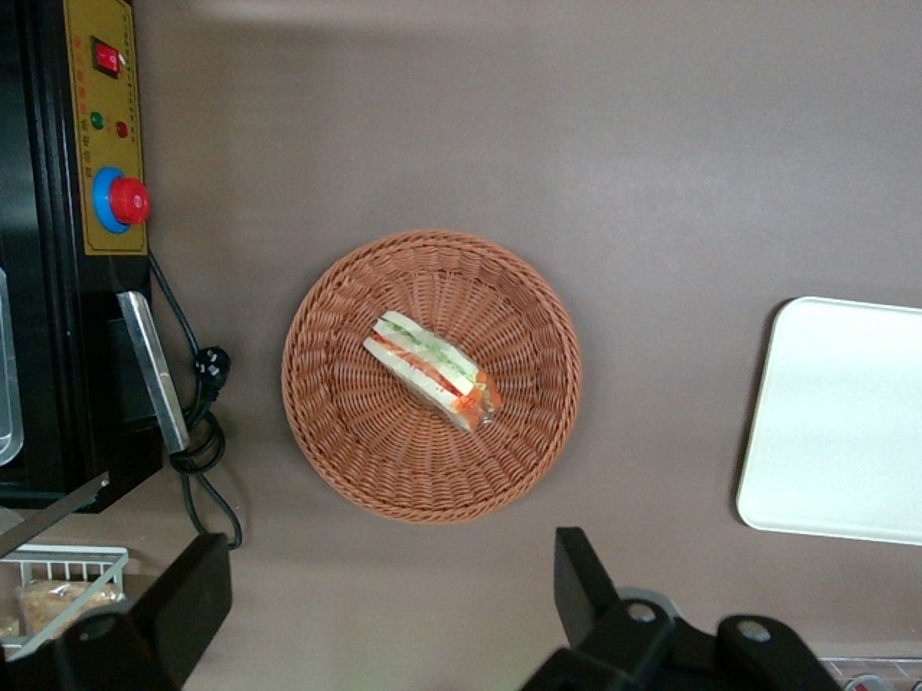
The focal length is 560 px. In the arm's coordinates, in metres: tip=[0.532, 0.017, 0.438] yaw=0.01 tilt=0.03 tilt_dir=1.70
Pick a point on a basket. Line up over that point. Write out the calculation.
Basket: at (376, 442)
Spot straight below the gripper: (450, 360)
Offset right in the image: about -0.083 m
Offset up in the image: about -0.101 m
Image right, in the arm's axes = (cos(yaw), sin(yaw)) = (cos(0.01), sin(0.01)) = (1.000, 0.010)
Image up, in the arm's axes = (-sin(yaw), cos(yaw)) = (-0.010, 1.000)
Move = offset right * image right + offset up * image up = -0.083 * (1.000, 0.010) + (-0.101) * (-0.010, 1.000) = (-0.082, -0.102) m
Target = tip + move = (0.532, 0.017) + (-0.082, -0.102) = (0.450, -0.085) m
Distance to move = sqrt((-0.082)^2 + (-0.102)^2) = 0.131 m
Lined up to begin with (within 0.02 m)? 0.131 >= 0.02, so no
